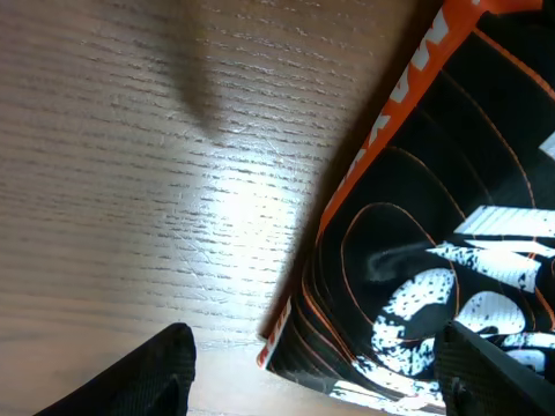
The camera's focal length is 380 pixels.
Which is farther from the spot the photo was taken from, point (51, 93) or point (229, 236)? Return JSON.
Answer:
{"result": "point (229, 236)"}
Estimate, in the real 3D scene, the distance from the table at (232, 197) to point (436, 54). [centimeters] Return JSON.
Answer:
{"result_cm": 8.1}
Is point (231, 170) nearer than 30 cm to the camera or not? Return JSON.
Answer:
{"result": true}
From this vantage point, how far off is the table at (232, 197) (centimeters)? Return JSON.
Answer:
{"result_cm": 13.9}
